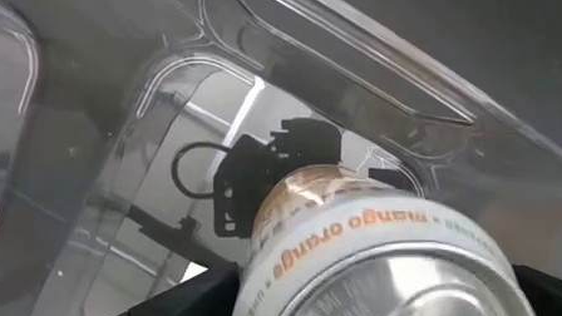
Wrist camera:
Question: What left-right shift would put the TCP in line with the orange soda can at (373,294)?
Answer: Left 4 millimetres

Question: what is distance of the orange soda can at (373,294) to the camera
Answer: Approximately 73 millimetres

